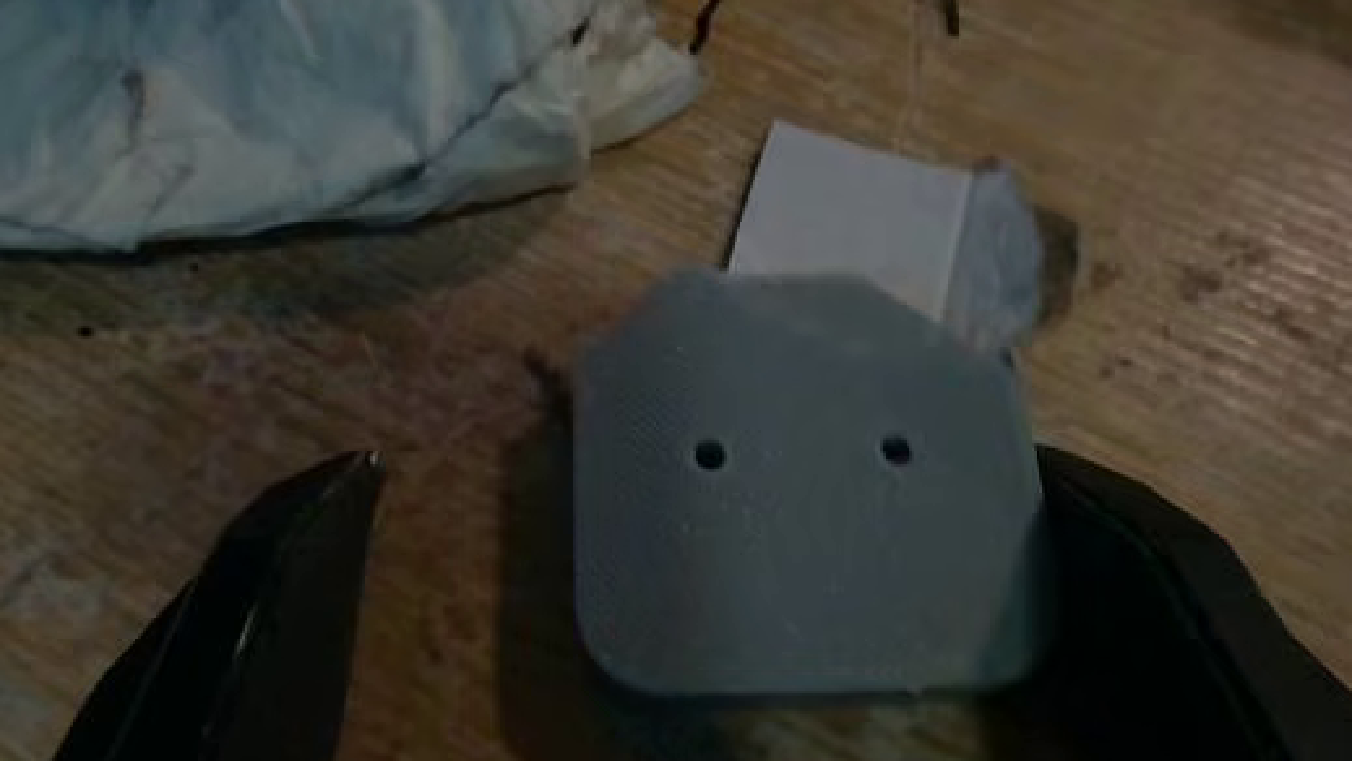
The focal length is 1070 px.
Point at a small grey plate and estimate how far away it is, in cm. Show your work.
Pixel: (801, 480)
Edges: (576, 486), (1035, 477)
Span in the image = √((1035 − 576)² + (486 − 477)²) = 459 px
Physical span ≈ 4.2 cm
Distance from the camera = focal length × physical span / span in the image = 1070 × 4.2 / 459 = 9.8 cm
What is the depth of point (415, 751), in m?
0.102
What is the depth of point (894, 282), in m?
0.126
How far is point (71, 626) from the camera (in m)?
0.111
